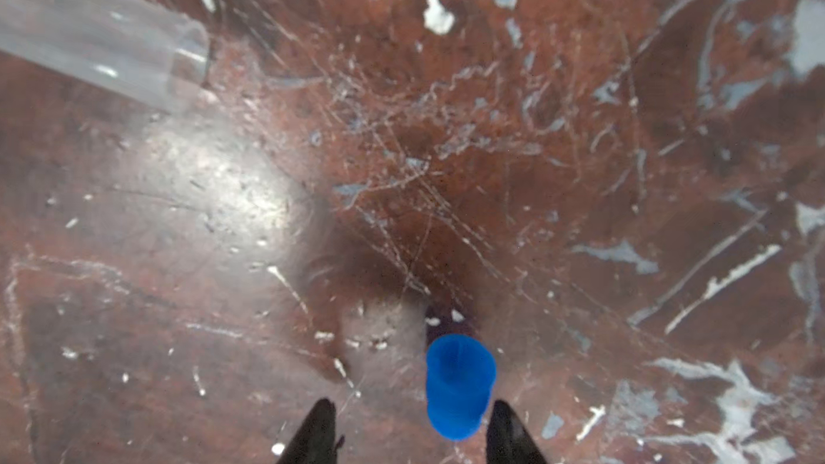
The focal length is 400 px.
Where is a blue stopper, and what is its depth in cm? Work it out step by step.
Position in the image: (458, 358)
Edge pixels: (425, 386), (491, 388)
Apparent span = sqrt((491 - 425)^2 + (388 - 386)^2) = 66 px
Real span: about 1.5 cm
Depth = focal length * real span / apparent span = 400 * 1.5 / 66 = 9.1 cm
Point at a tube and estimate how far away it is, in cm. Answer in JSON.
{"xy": [66, 42], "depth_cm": 7.3}
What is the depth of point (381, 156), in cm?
8.3
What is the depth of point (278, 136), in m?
0.08
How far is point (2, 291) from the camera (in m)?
0.09
